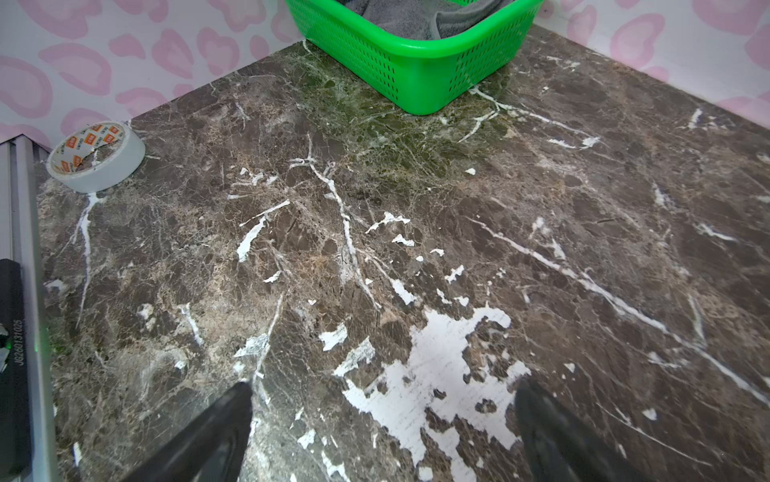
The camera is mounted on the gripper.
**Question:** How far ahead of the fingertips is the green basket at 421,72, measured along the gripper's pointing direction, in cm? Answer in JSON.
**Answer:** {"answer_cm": 25.6}

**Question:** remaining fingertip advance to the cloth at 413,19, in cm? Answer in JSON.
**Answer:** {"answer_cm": 39.9}

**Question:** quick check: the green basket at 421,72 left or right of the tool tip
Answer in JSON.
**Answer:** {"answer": "right"}

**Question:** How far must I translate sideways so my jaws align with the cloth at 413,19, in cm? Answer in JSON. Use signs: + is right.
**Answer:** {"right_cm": 4.7}

